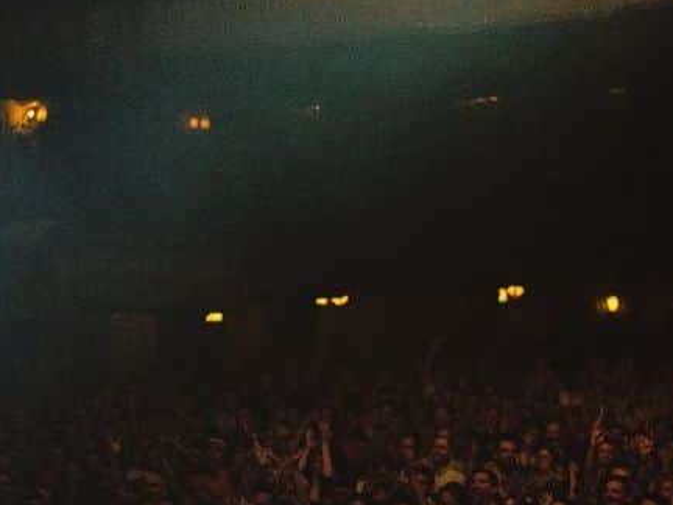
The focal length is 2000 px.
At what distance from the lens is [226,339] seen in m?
22.6

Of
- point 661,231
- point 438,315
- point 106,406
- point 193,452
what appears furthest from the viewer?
point 438,315

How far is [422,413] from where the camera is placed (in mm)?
15161

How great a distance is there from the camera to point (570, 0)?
16.3 m

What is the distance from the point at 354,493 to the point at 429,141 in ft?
28.4

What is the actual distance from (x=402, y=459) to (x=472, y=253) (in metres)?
7.34

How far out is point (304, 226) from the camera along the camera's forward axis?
2060 cm

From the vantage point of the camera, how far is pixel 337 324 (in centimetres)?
2295

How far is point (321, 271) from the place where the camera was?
20591 millimetres

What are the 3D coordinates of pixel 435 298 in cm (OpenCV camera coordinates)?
(112, 53, 2305)

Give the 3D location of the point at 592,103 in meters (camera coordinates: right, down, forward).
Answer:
(2.45, -1.43, 19.49)

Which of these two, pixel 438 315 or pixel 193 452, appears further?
pixel 438 315

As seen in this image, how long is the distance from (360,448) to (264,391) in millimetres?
3114

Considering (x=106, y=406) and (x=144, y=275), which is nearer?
(x=106, y=406)

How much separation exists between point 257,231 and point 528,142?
2942 mm

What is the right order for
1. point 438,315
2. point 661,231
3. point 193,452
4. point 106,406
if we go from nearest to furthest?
1. point 193,452
2. point 106,406
3. point 661,231
4. point 438,315

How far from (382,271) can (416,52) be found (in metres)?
3.06

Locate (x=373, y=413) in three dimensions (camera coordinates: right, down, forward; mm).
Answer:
(272, 1211, 15090)

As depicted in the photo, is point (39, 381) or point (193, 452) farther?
point (39, 381)

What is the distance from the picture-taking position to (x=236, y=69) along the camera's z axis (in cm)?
1858

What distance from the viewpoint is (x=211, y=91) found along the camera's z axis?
19716mm

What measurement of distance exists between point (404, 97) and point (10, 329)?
14.5ft

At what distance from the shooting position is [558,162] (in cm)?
1983
